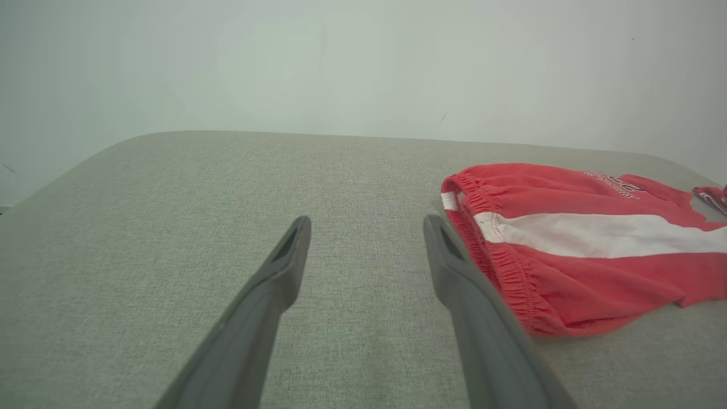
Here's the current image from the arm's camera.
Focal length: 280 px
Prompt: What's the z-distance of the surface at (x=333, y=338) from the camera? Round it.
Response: ~7 inches

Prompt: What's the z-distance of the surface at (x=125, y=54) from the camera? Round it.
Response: ~21 inches

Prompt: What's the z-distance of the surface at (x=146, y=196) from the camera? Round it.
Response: ~11 inches

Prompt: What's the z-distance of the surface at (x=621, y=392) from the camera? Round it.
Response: ~7 inches

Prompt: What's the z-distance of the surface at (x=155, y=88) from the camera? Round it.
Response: ~22 inches

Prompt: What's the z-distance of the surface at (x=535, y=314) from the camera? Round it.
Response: ~7 inches

